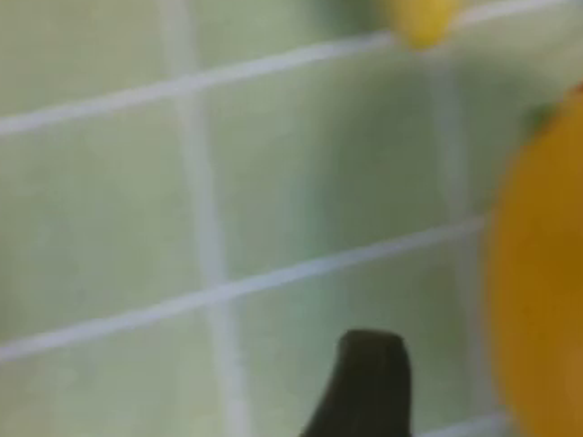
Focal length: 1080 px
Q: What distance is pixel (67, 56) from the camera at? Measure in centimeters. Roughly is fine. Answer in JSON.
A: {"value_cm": 20}
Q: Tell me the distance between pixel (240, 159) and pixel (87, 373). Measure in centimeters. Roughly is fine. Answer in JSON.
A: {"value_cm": 5}
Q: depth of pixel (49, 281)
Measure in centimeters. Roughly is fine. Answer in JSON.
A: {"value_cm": 20}
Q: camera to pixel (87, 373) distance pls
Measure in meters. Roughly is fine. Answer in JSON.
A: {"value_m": 0.20}
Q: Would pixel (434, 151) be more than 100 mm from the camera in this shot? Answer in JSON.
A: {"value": true}
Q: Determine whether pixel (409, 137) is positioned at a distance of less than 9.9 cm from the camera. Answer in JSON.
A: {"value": false}
